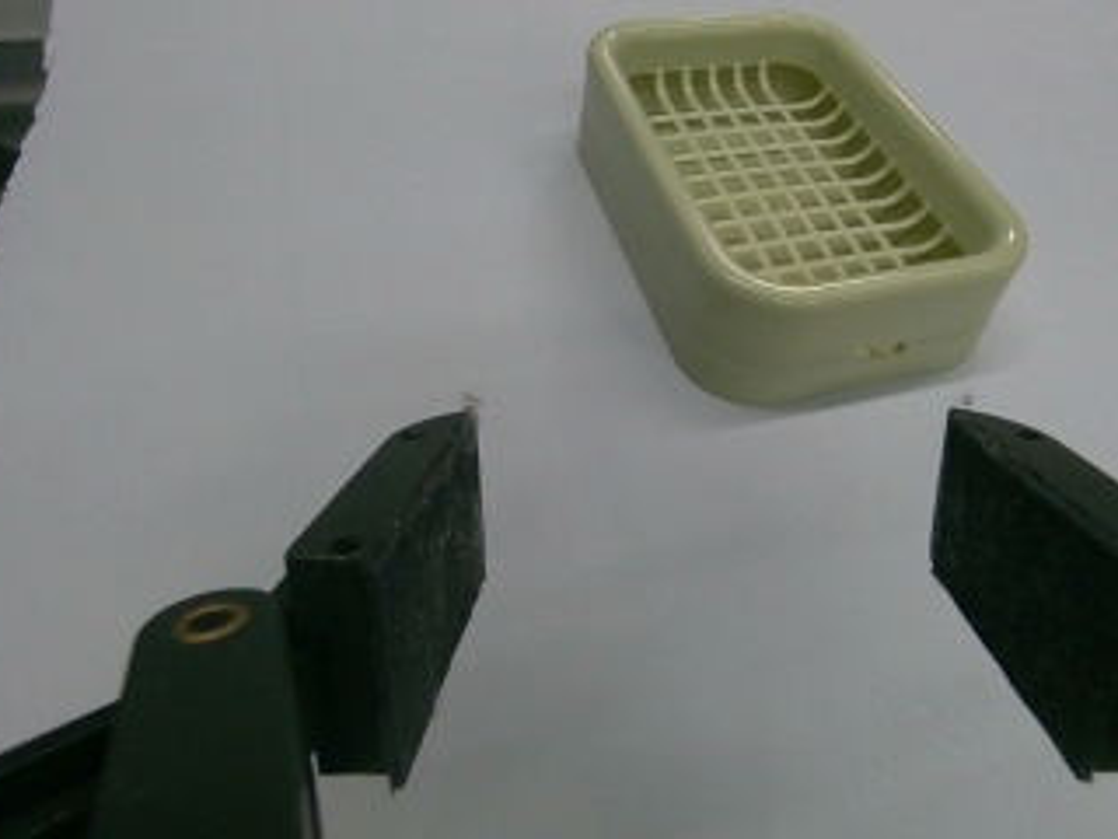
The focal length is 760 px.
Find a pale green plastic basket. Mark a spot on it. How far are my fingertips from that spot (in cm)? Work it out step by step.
Where the fingertips would meet: pixel (701, 463), depth ≈ 11.2 cm
Pale green plastic basket: pixel (826, 242), depth ≈ 19.6 cm
Ahead = object depth - fingertip depth = 19.6 - 11.2 = 8.4 cm
Right of the fingertips ≈ 4.0 cm
Down from the fingertips ≈ -5.2 cm
Straight-line distance = √(ahead² + right² + down²) = √(8.4² + 4.0² + (-5.2)²) = 10.7 cm
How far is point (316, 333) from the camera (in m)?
0.180
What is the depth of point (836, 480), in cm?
16.9
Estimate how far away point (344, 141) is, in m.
0.226
